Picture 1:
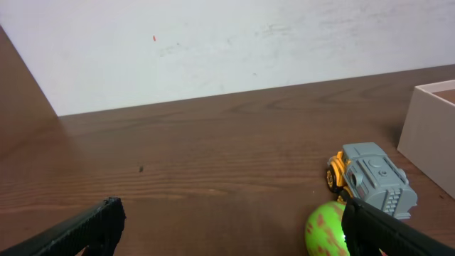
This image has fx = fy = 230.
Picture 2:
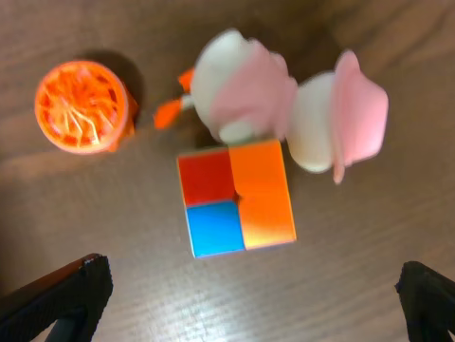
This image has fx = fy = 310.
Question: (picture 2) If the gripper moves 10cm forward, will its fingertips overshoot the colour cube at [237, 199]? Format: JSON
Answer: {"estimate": true}

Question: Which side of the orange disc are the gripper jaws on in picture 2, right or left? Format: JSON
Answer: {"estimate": "right"}

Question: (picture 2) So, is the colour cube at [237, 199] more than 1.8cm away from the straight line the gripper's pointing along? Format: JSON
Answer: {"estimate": false}

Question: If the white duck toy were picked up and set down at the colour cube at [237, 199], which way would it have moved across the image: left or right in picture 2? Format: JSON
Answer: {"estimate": "left"}

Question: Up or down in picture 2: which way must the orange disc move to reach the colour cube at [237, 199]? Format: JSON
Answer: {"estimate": "down"}

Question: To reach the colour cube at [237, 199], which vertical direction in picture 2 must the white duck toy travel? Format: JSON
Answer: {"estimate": "down"}

